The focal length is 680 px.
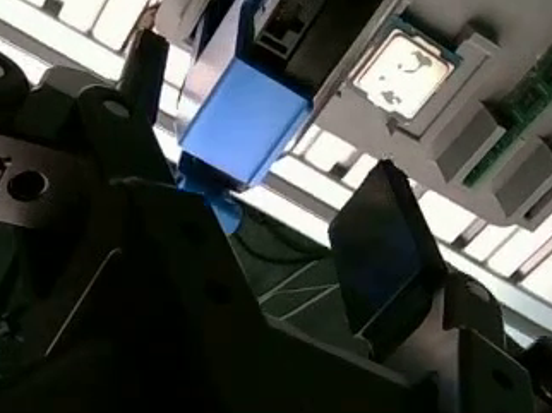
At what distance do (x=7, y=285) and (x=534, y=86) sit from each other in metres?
1.022

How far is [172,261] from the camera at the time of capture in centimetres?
8.1

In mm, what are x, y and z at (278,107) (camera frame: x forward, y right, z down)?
(153, 0, -22)

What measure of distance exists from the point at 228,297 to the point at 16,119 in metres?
0.045

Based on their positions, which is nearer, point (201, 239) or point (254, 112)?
point (201, 239)

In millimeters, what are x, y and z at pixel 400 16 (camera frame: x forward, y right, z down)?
(295, 53, -82)

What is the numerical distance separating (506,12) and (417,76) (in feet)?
0.151

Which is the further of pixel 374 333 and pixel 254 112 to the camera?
pixel 254 112

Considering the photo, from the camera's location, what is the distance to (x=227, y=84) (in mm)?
150

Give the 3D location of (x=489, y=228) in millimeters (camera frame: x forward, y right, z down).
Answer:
(369, 110, 11)

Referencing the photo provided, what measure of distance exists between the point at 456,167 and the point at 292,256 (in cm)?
113.3

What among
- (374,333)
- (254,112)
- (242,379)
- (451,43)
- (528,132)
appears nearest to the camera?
(242,379)

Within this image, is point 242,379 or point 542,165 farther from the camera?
point 542,165

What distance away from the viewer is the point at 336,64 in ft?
0.501

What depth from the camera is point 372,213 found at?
0.149m

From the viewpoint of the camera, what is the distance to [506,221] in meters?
0.356

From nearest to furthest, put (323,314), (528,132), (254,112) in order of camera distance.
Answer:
(254,112)
(528,132)
(323,314)

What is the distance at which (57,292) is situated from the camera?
0.325 ft

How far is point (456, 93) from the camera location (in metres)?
0.308

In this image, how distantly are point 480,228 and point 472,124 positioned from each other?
0.074 metres

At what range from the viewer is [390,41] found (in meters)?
0.291

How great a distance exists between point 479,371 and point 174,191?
0.162 ft

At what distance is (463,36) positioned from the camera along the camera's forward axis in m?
0.296
